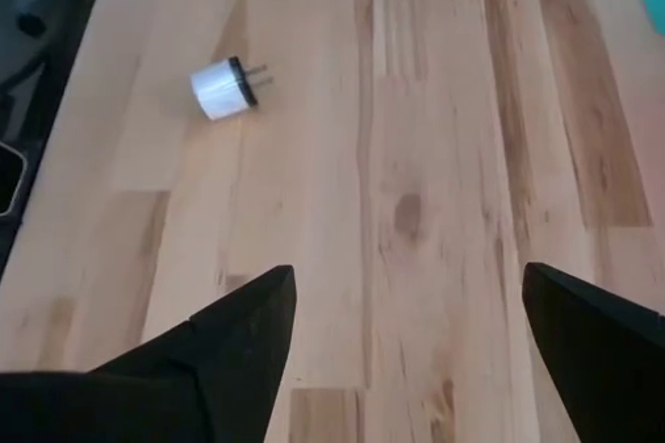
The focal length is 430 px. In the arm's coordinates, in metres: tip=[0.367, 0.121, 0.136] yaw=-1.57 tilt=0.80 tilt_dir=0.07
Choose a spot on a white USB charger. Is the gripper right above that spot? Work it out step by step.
White USB charger: at (222, 90)
Where the gripper would land: (415, 347)
Offset right in the picture ≈ -0.120 m
Offset up in the picture ≈ 0.156 m
Picture right, in the arm's axes = (cos(yaw), sin(yaw)) = (cos(-1.57), sin(-1.57)) = (0.001, -1.000)
Picture up, in the arm's axes = (-sin(yaw), cos(yaw)) = (1.000, 0.001)
Move = offset right · picture right + offset up · picture up = -0.120 · (0.001, -1.000) + 0.156 · (1.000, 0.001) = (0.156, 0.120) m
New position = tip + move = (0.367, 0.121) + (0.156, 0.120) = (0.523, 0.241) m
Distance to move = √(0.156² + 0.120²) = 0.197 m
Lined up (within 0.02 m)? 0.197 ≥ 0.02, so no
